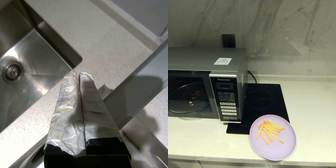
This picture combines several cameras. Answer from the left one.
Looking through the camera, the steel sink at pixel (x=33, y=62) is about 79.1cm away.
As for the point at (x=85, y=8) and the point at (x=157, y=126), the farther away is the point at (x=85, y=8).
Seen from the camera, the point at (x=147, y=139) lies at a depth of 44.2cm.
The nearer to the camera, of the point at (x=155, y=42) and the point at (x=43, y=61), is the point at (x=155, y=42).
